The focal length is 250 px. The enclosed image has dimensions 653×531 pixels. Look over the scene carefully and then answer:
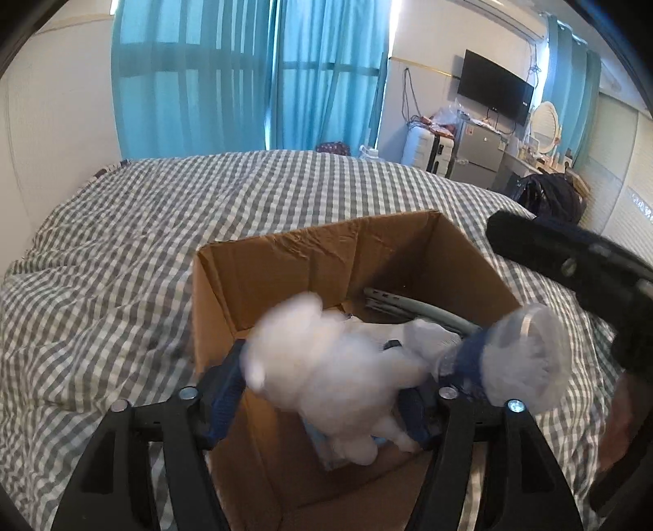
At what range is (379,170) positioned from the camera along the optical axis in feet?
1.424

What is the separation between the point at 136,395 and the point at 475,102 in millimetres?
2389

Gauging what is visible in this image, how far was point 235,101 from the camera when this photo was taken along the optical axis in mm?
1109

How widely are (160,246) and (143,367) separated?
16.3 cm

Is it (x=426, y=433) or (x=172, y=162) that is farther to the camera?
(x=172, y=162)

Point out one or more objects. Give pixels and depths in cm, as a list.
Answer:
- fluffy white plush toy (326, 367): 8.6 cm
- open cardboard box (285, 261): 18.9 cm

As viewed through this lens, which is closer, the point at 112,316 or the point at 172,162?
the point at 112,316

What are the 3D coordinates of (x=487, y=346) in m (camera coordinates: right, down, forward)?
(0.083, 0.032, 0.099)

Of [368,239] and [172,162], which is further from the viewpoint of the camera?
[172,162]

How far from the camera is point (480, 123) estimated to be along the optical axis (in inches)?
48.69

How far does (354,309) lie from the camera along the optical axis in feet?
0.829

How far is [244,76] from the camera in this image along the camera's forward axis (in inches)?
43.76

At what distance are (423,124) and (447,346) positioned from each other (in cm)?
183.4

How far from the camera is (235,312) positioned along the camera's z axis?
209 mm

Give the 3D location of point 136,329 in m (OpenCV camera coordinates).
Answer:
(-0.182, 0.050, 0.203)

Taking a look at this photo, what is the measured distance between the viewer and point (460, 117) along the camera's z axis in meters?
1.289

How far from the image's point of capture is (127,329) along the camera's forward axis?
0.199 meters

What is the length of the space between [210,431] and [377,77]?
225.2 cm
